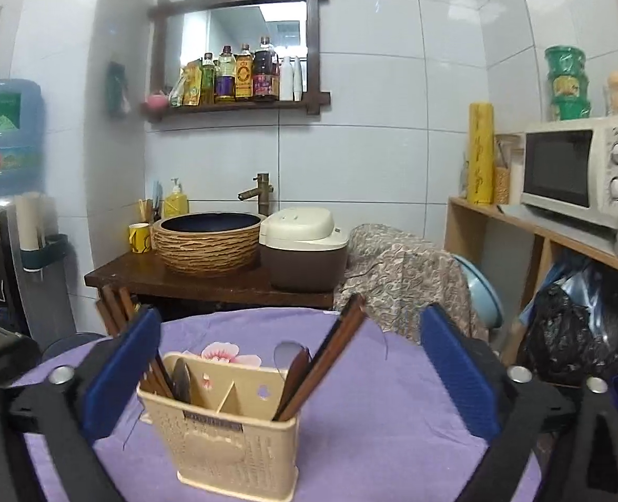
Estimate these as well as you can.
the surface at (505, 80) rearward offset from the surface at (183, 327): 337 mm
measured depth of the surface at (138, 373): 91 mm
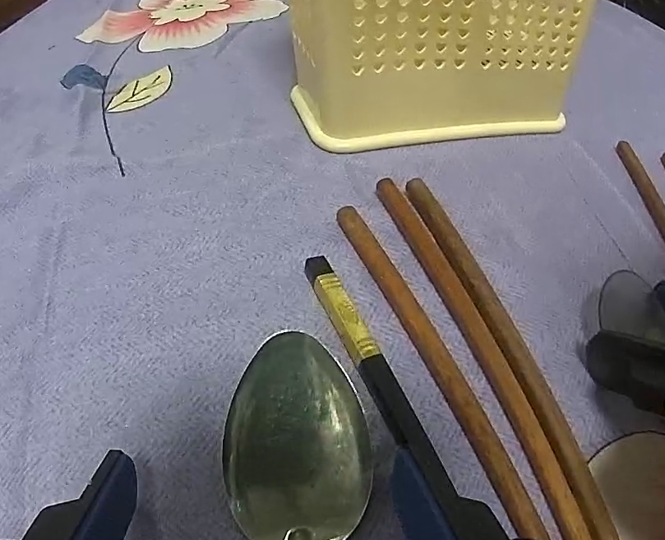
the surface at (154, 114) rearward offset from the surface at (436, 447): 105 mm
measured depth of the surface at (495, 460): 119 mm
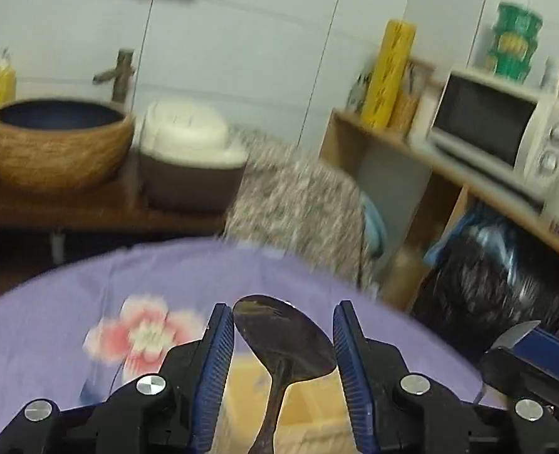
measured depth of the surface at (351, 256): 1039 mm
